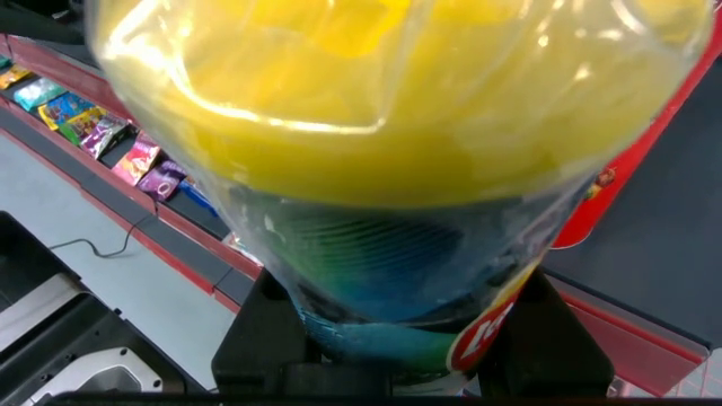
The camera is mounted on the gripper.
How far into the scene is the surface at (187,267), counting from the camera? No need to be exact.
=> It's about 1.21 metres away.
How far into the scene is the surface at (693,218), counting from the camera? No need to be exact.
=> It's about 0.24 metres away.
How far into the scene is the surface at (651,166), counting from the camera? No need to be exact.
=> It's about 0.26 metres away.
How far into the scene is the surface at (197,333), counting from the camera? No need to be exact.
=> It's about 1.19 metres away.
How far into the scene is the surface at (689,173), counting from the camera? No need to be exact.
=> It's about 0.26 metres away.
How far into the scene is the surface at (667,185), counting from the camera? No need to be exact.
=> It's about 0.25 metres away.
